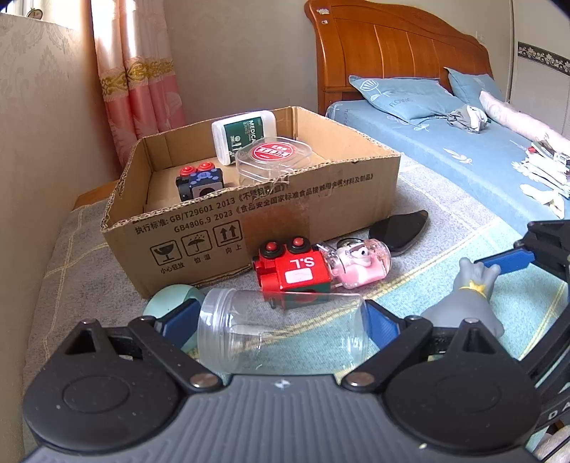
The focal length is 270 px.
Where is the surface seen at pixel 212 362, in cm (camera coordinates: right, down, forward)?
(-3.7, 6.5, 12.6)

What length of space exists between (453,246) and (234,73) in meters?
1.290

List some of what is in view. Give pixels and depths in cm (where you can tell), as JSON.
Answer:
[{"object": "cardboard box", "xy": [249, 220], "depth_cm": 19.6}, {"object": "clear jar", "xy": [281, 333]}]

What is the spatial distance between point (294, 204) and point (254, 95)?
1.268 meters

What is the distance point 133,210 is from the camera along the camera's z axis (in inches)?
9.24

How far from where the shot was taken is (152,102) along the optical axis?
1.964 feet

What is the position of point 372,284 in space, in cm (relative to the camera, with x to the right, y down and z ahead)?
(7.5, 3.7, 21.0)

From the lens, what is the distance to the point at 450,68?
4.171 ft

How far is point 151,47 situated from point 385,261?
0.793 meters

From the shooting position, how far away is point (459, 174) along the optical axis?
0.626m

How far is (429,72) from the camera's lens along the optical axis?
1.248 metres

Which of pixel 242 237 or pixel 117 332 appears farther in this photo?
pixel 242 237

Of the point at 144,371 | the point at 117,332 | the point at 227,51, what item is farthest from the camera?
the point at 227,51

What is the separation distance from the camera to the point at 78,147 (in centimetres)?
39.4

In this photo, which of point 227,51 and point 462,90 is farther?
point 462,90

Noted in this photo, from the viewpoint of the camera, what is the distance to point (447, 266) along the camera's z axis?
215mm

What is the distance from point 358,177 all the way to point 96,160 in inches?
22.84

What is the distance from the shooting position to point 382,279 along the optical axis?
0.698 feet
